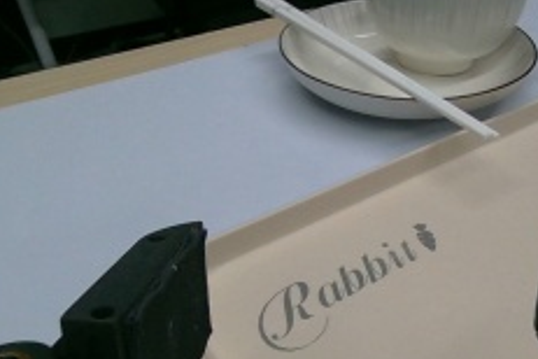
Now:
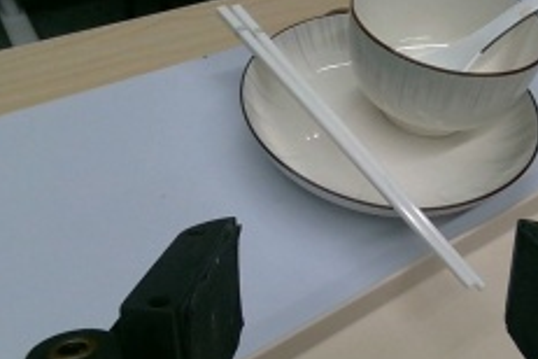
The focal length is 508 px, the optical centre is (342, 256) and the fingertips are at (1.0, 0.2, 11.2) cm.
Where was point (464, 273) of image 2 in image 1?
[479, 128]
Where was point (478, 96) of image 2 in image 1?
[476, 13]
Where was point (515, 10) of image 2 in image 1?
out of view
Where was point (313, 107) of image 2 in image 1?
[341, 41]
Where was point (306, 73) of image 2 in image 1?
[333, 31]
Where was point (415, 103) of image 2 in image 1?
[425, 31]
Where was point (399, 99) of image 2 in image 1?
[412, 29]
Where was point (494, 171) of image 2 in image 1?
[503, 76]
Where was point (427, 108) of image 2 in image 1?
[436, 34]
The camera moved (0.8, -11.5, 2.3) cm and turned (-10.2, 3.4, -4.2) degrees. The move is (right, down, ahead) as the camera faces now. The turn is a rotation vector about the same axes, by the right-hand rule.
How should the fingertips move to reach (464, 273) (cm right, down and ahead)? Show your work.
Same point in image 1: (479, 128)
Lens distortion: small
With the camera's turn undone = (479, 128) rotated by (10.2, -3.4, 4.2) degrees = (467, 39)
Shift in y = 39 - 273 = -234 px
Pixels from centre = 39 - 256 = -217 px
Depth = (focal length * move down - pixels from centre * move ahead) / shift = (508 * (-11.5) - (-217) * 2.3) / (-234) = (-5842 - (-499.1)) / (-234) = -5342.9 / (-234) = 22.8 cm
Right of the camera = (x - centre x) * depth / focal length = (464 - 342) * 22.8 / 508 = 5.5 cm
Down from the camera = (y - centre y) * depth / focal length = (273 - 256) * 22.8 / 508 = 0.8 cm
Offset = (right, down, depth) - fingertips = (5.5, 0.8, 22.8) - (1.0, 0.2, 11.2) = (4.5, 0.6, 11.6) cm
Between the fingers? no
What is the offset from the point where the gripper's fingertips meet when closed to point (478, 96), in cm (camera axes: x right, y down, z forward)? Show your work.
Same point in image 1: (476, 13)
Lens distortion: small
With the camera's turn undone = (476, 13) rotated by (10.2, -3.4, 4.2) degrees = (479, -94)
Shift in y = -94 - 96 = -190 px
Pixels from centre = -94 - 256 = -350 px
Depth = (focal length * move down - pixels from centre * move ahead) / shift = (508 * (-11.5) - (-350) * 2.3) / (-190) = (-5842 - (-805)) / (-190) = -5037 / (-190) = 26.5 cm
Right of the camera = (x - centre x) * depth / focal length = (478 - 342) * 26.5 / 508 = 7.1 cm
Down from the camera = (y - centre y) * depth / focal length = (96 - 256) * 26.5 / 508 = -8.3 cm
Offset = (right, down, depth) - fingertips = (7.1, -8.3, 26.5) - (1.0, 0.2, 11.2) = (6.1, -8.5, 15.3) cm
Between the fingers? no
